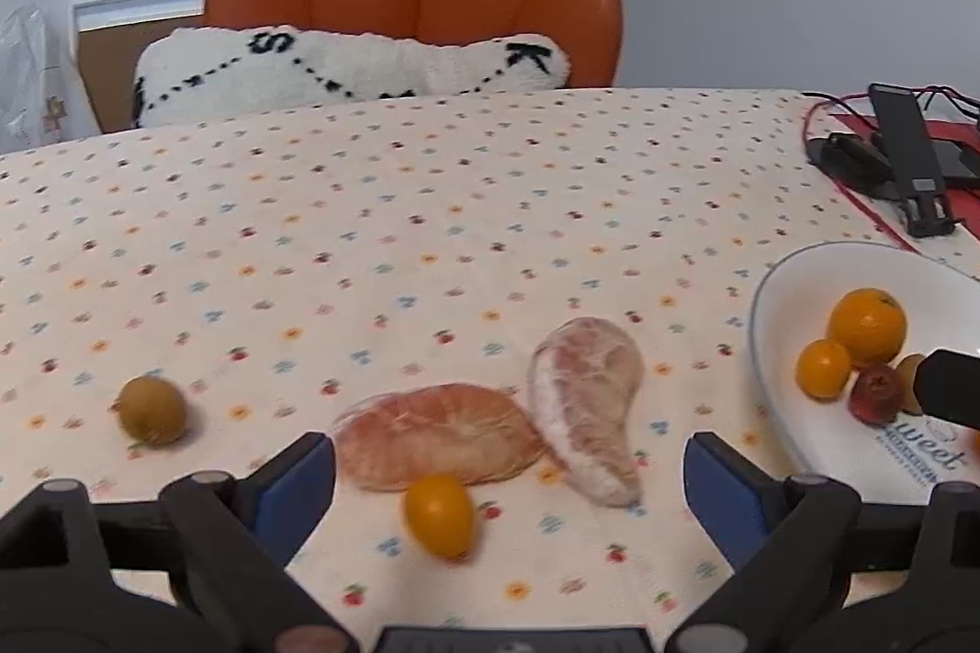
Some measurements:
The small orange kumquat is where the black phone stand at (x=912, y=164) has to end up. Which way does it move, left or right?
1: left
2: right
1
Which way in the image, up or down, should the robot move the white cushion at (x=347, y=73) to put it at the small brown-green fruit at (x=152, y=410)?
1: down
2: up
1
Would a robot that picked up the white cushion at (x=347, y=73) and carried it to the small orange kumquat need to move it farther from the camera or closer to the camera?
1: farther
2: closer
2
